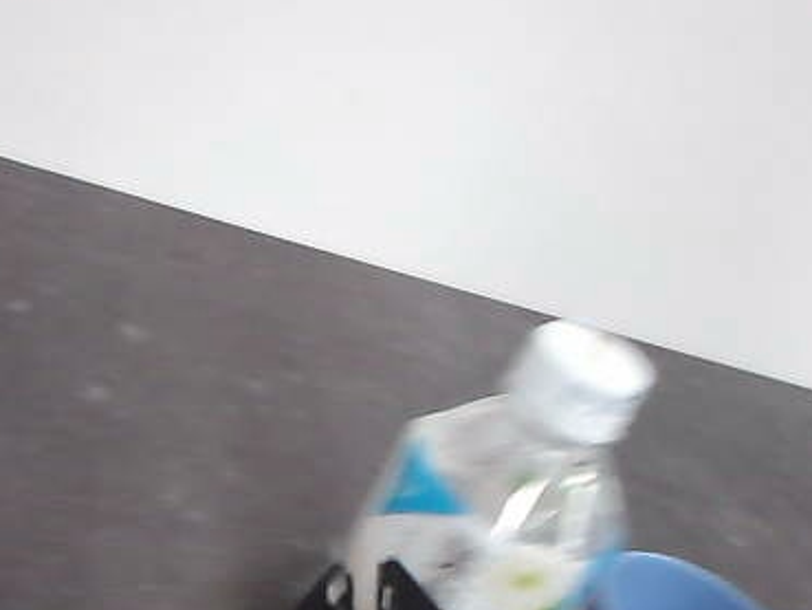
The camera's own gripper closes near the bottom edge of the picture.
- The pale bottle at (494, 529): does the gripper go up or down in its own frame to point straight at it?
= down
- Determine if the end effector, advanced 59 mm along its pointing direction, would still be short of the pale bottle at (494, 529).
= yep
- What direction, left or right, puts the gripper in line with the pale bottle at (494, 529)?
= right
